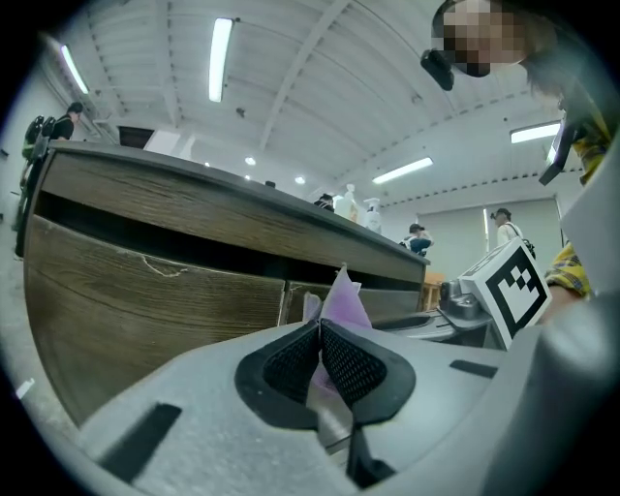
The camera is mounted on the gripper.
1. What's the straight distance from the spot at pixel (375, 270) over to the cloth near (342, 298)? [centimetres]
11 centimetres
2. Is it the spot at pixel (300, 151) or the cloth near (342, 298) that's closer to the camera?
the cloth near (342, 298)
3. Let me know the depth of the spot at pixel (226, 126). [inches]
82 inches
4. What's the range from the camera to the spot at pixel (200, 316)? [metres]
0.11 metres
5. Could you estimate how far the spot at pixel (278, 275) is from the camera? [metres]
0.16 metres
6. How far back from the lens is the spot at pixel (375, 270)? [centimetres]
24 centimetres
